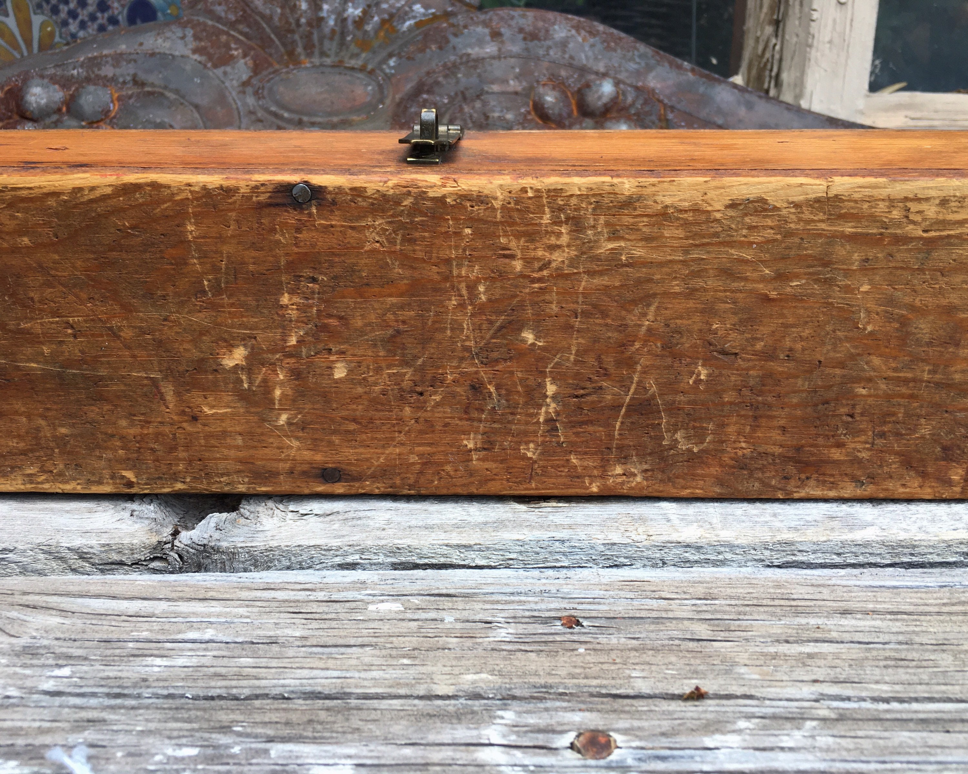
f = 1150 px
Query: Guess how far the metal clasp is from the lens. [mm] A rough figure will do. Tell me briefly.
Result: The metal clasp sits about 416 millimetres away.
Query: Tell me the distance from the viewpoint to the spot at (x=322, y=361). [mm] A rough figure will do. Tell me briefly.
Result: Roughly 406 millimetres.
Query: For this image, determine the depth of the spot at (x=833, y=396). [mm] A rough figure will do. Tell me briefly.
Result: Depth: 405 millimetres.
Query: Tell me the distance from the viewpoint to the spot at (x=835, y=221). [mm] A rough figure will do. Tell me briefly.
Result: Roughly 382 millimetres.
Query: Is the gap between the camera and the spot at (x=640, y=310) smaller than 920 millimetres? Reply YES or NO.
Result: YES
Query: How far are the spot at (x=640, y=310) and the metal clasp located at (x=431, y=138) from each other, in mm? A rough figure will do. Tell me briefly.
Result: It comes to 99 millimetres.
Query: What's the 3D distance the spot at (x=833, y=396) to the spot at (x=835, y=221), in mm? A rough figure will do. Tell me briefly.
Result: It's about 63 millimetres.
